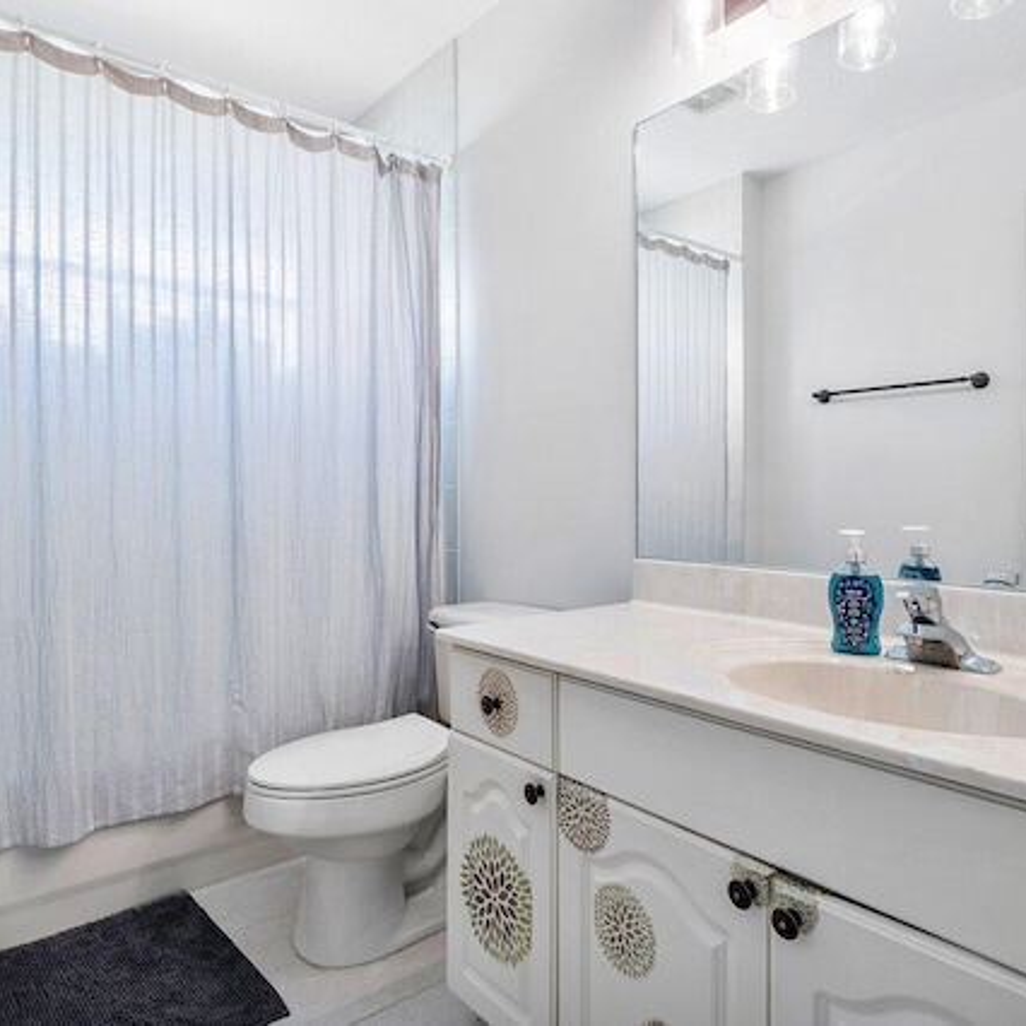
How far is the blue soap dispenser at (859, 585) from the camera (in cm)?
118.8
